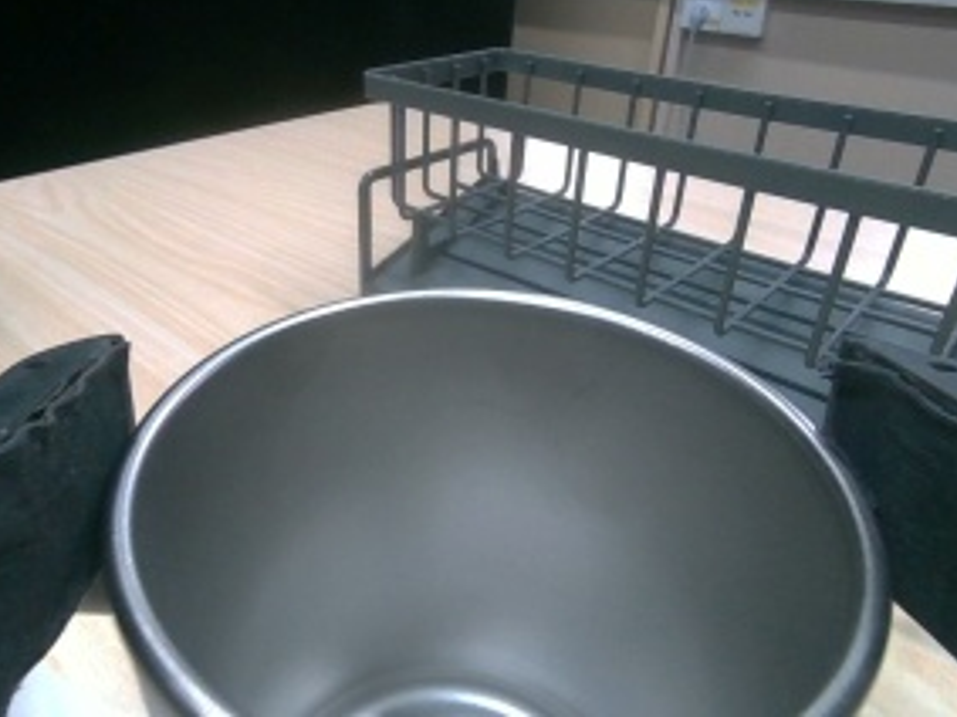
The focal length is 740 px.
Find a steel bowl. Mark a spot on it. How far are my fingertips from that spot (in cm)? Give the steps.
Where the fingertips would meet: at (466, 353), depth ≈ 11.2 cm
Steel bowl: at (475, 505), depth ≈ 13.7 cm
Forward = object depth − fingertip depth = 13.7 − 11.2 = 2.5 cm
Right of the fingertips ≈ 0.4 cm
Down from the fingertips ≈ 3.0 cm
Straight-line distance = √(forward² + right² + down²) = √(2.5² + 0.4² + 3.0²) = 3.9 cm
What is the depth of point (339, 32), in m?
1.389
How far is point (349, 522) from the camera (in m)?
0.133
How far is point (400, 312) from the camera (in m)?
0.125
